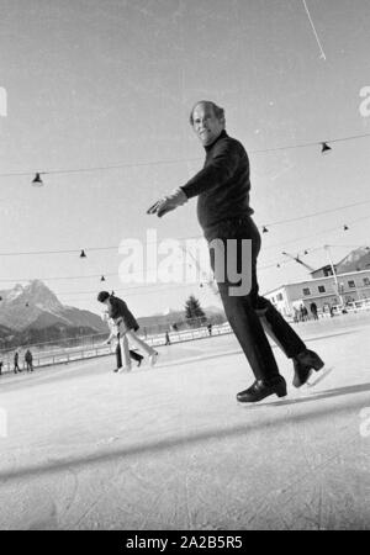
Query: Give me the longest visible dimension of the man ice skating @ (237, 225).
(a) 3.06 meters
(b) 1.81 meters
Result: (b)
